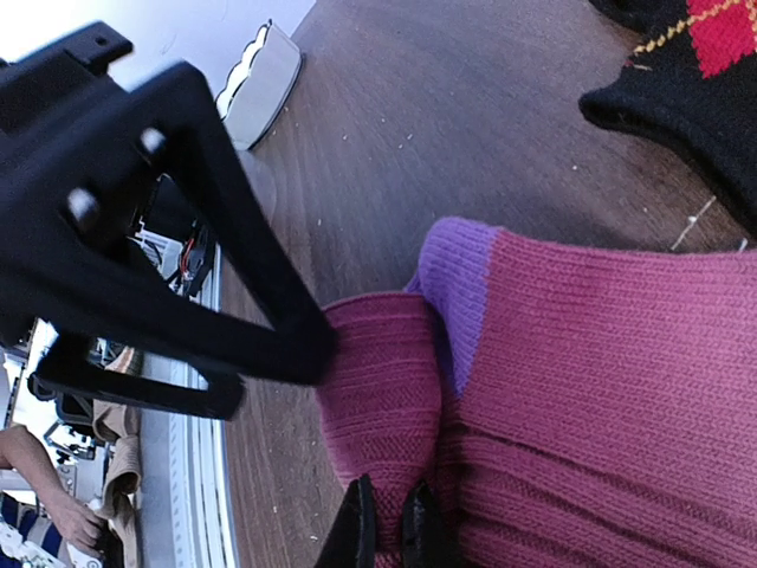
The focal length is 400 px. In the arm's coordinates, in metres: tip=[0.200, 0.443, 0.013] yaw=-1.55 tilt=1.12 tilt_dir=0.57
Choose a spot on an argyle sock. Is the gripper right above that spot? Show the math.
Argyle sock: pixel (684, 91)
Where the gripper would land: (424, 493)
Error right in the picture ≈ 0.093 m
Error up in the picture ≈ 0.071 m
Picture right, in the arm's axes = (cos(yaw), sin(yaw)) = (cos(-1.55), sin(-1.55)) = (0.021, -1.000)
Picture up, in the arm's axes = (-sin(yaw), cos(yaw)) = (1.000, 0.021)
Move = error right × picture right + error up × picture up = 0.093 × (0.021, -1.000) + 0.071 × (1.000, 0.021) = (0.073, -0.092) m
Goal = tip + move = (0.200, 0.443) + (0.073, -0.092) = (0.273, 0.351) m
Length of the move = √(0.073² + (-0.092)²) = 0.117 m
Lined up (within 0.02 m)? 0.117 ≥ 0.02, so no
